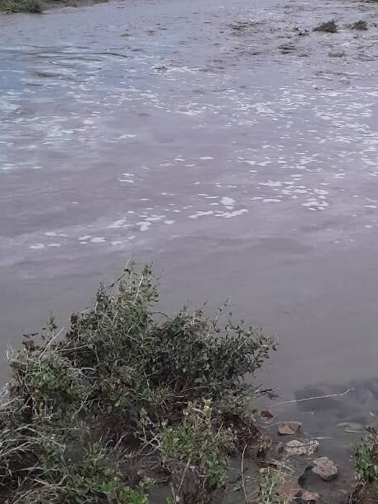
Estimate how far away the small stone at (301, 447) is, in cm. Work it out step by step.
Opposite edges: (283, 447), (317, 447)
Real size ≈ 14.8 cm
Apparent size = 317 - 283 = 34 px
Focal length ≈ 740 px
Depth = focal length · real size / apparent size = 740 · 14.8 / 34 = 322.1 cm
